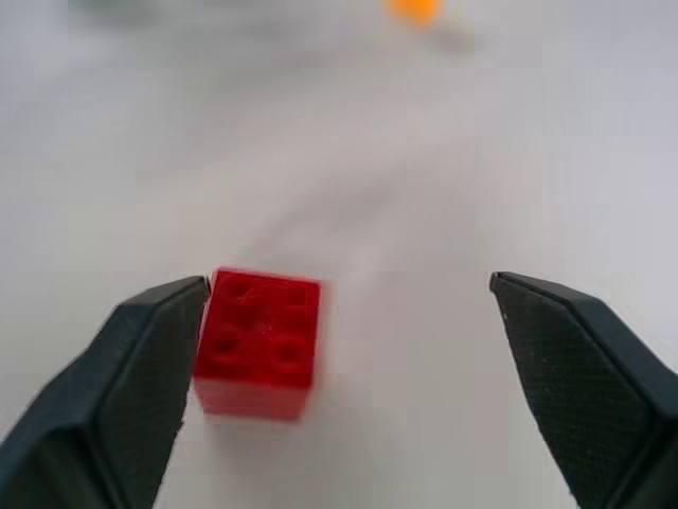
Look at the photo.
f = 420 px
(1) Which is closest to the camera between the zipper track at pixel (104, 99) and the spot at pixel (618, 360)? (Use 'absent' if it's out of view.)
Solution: absent
(2) What's the range from the camera to the spot at pixel (585, 341)? (Unit: metres)
Solution: From the viewpoint of this photo, the spot at pixel (585, 341) is 0.068 meters away.
(3) Give the pixel coordinates of a red cube. (Use 'absent' if it's out of view.)
Solution: (256, 341)
